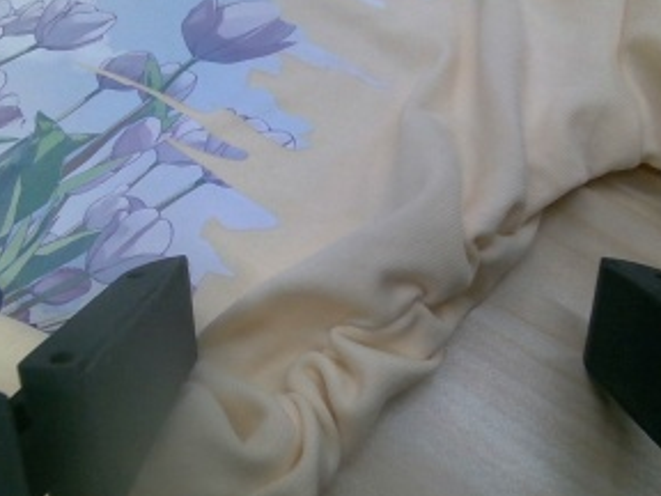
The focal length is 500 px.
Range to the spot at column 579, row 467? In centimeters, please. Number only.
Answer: 8.9
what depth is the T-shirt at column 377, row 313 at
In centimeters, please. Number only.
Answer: 8.2
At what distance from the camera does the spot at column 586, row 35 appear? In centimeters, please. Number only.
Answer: 12.7
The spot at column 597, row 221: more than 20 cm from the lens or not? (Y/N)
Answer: N.
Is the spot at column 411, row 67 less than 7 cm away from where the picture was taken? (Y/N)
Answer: N.
